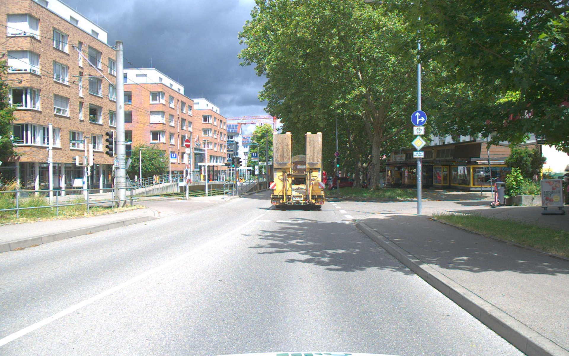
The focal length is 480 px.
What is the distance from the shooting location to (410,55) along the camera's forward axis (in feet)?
29.4

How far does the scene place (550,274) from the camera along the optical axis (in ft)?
22.3

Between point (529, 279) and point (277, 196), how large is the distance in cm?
1619

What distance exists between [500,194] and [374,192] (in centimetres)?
1579

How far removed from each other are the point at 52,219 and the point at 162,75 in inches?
2558

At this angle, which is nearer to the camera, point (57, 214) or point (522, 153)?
point (57, 214)

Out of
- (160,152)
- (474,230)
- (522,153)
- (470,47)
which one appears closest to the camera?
(470,47)

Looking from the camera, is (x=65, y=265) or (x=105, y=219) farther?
(x=105, y=219)

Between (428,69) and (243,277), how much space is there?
4970 mm

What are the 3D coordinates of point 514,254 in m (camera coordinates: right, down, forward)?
(4.03, 1.35, 8.56)

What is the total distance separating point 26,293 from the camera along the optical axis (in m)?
6.33

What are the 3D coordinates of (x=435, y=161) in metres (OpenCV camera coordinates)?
(13.58, -1.24, 44.38)

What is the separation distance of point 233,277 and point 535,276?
4366 millimetres

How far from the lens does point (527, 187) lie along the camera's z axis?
70.5ft

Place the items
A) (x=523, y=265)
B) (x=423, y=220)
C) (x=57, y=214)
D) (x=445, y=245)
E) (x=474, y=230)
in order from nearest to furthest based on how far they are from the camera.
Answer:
(x=523, y=265) < (x=445, y=245) < (x=474, y=230) < (x=423, y=220) < (x=57, y=214)

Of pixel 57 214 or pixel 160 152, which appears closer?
pixel 57 214

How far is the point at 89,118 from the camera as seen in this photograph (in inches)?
1876

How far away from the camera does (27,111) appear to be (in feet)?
126

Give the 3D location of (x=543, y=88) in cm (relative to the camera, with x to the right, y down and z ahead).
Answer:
(443, -144, 834)

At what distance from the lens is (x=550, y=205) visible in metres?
16.9

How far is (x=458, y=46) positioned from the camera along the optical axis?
815 cm

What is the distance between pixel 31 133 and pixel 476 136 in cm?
3781

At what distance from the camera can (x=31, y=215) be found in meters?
15.4
